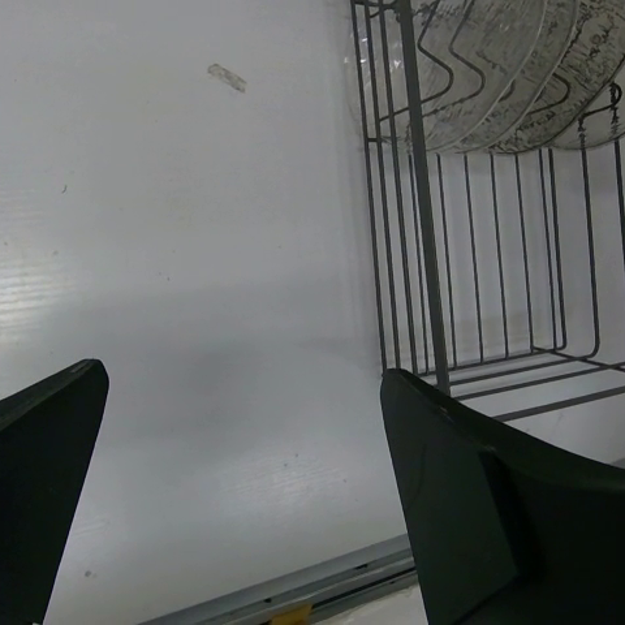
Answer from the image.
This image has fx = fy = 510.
the rack @ <526, 267> side-to-side offset = 26 centimetres to the right
